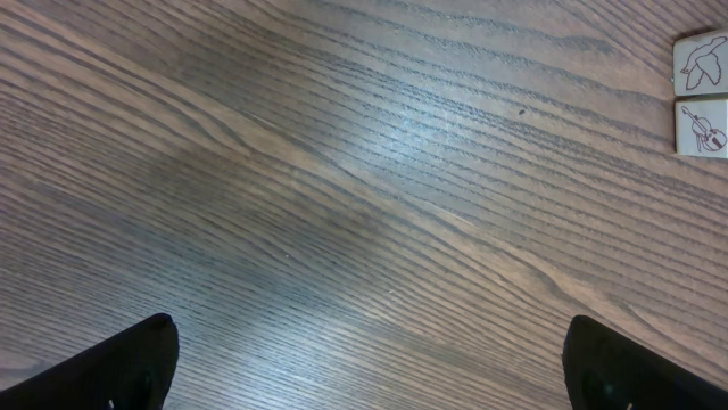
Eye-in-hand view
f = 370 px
Range to point (156, 368)? [centimetres] -> ~8.0 centimeters
depth from camera for point (402, 31)
[centimetres] -> ~18.0 centimeters
Along the viewing direction, how far away is point (444, 352)? [centimetres] -> ~22.3 centimeters
